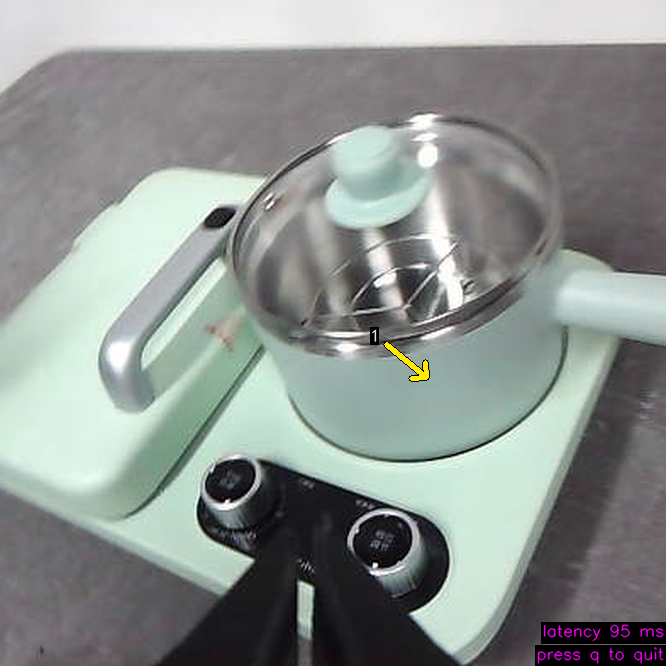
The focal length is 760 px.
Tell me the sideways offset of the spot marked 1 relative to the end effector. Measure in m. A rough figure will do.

right: 0.05

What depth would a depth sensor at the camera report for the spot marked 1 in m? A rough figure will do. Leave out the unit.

0.33

